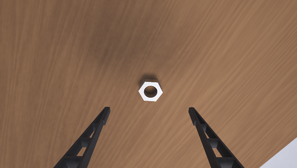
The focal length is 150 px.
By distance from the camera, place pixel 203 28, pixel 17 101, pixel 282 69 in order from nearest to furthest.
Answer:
pixel 203 28 < pixel 282 69 < pixel 17 101

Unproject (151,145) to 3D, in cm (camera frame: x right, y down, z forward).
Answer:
(0.6, 12.2, 28.8)

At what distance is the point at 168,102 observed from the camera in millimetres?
247

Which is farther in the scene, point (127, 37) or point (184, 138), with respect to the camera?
point (184, 138)

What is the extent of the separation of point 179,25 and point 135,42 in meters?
0.064

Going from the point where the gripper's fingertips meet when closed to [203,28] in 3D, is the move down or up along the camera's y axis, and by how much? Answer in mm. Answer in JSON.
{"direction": "up", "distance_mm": 105}

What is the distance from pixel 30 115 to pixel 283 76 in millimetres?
429

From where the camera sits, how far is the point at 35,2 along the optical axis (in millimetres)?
189

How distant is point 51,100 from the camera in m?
0.249

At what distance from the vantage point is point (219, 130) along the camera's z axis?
0.271 m

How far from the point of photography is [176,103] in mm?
248

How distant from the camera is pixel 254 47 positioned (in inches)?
8.19

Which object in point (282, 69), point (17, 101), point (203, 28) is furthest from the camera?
point (17, 101)

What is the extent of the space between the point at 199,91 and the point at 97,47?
17.3 centimetres

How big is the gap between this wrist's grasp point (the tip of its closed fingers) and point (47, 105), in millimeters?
196

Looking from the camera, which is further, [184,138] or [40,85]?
[184,138]

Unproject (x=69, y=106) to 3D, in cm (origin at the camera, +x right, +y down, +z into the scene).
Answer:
(-13.7, 3.9, 25.3)

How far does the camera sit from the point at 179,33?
20.2 centimetres

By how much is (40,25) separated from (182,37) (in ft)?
0.647

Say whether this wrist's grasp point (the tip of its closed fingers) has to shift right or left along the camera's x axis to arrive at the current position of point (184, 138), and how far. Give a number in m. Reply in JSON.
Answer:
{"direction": "right", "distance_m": 0.069}

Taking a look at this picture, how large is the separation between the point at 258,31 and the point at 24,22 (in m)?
0.322

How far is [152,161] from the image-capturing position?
307mm

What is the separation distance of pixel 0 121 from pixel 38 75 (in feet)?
0.442

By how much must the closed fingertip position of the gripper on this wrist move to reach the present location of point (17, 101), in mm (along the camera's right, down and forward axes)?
(-227, 1, 83)

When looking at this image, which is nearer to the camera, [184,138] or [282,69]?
[282,69]

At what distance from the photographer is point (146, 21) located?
196 mm

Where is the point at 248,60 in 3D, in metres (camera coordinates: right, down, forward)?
(0.147, -0.035, 0.216)
